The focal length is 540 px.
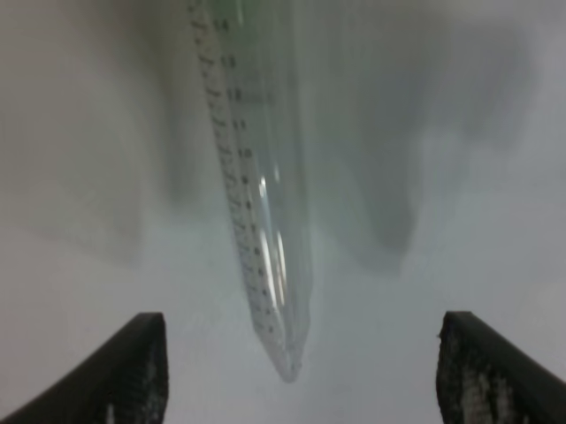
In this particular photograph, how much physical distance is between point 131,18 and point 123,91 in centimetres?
1.7

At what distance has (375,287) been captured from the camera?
0.159 m

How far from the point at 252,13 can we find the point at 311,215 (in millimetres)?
54

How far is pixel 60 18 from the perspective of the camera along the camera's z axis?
0.397ft

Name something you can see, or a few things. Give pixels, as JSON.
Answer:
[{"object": "test tube", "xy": [262, 222]}]

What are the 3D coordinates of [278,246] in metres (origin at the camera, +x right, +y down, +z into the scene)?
(-0.002, 0.010, 0.152)

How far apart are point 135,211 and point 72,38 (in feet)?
0.152

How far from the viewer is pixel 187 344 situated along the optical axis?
172mm

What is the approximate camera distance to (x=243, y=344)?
17.2 cm

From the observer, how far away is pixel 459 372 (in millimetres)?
110

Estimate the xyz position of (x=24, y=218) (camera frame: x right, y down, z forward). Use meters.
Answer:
(-0.071, 0.002, 0.148)

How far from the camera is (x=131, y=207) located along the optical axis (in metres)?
0.146

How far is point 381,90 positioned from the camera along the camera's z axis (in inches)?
5.06

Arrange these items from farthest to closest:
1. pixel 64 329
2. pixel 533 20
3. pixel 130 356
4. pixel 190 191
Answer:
1. pixel 64 329
2. pixel 190 191
3. pixel 533 20
4. pixel 130 356

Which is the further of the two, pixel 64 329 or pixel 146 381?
pixel 64 329

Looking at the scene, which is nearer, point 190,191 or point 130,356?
point 130,356

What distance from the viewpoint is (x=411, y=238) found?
15.0cm

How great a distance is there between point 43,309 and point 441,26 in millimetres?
137
